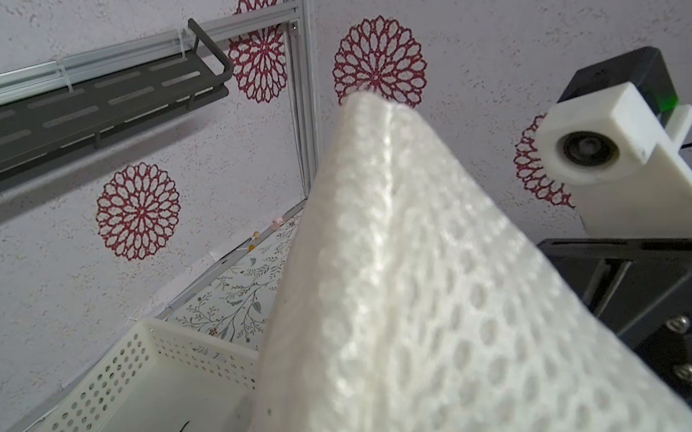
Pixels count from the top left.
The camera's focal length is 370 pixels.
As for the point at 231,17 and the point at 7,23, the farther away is the point at 231,17.
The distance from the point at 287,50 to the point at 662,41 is 23 inches.
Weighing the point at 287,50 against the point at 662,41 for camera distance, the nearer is the point at 662,41.
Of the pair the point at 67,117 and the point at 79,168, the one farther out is the point at 79,168.
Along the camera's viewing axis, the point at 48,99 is 16 inches out.
